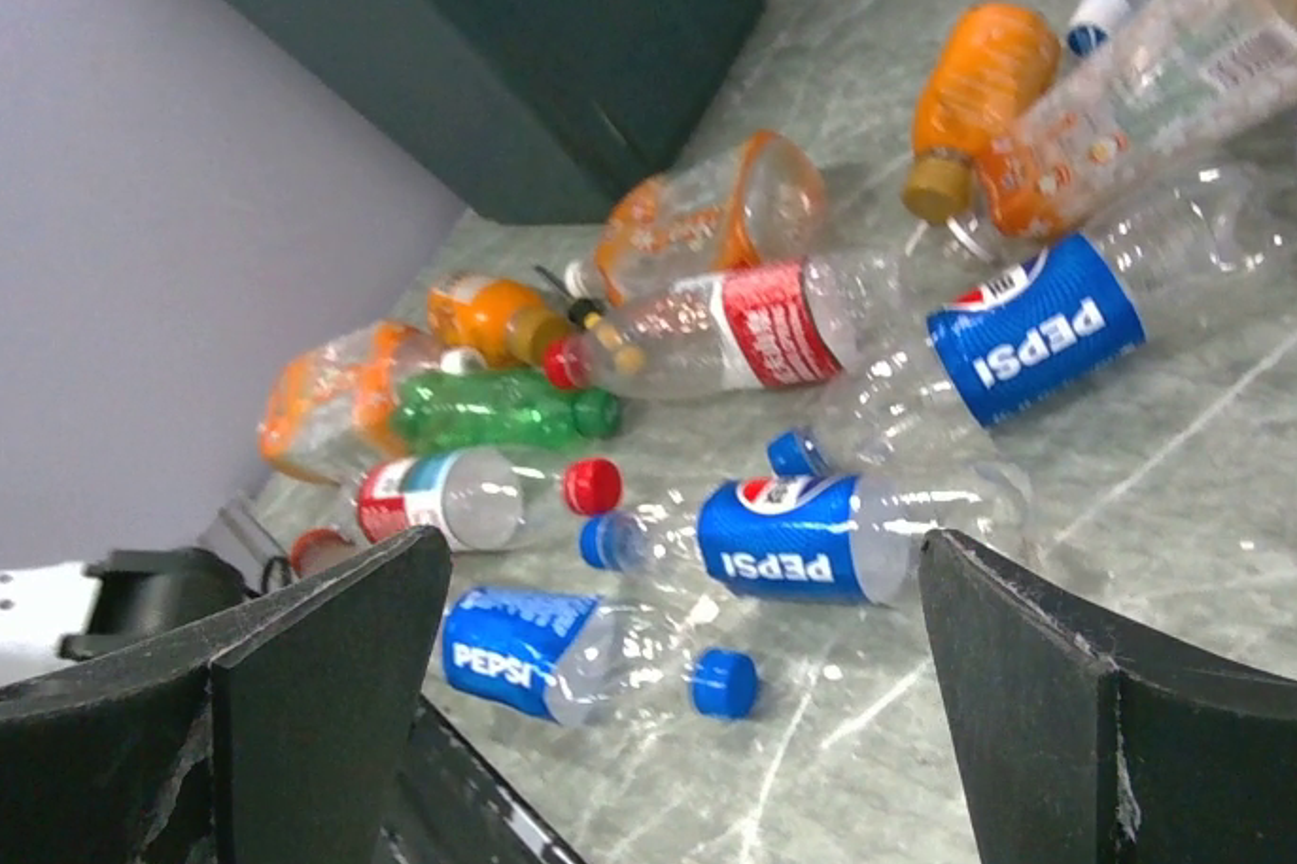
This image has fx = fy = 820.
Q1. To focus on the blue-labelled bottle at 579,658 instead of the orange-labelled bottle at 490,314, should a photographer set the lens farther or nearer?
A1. nearer

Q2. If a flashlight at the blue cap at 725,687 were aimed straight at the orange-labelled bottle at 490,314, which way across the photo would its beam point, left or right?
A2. left

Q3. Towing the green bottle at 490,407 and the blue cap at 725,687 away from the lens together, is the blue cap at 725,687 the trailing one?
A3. yes

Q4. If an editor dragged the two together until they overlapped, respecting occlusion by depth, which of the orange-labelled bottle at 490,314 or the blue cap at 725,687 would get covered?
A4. the orange-labelled bottle

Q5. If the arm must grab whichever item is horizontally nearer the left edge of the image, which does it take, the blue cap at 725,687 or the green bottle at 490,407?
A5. the green bottle

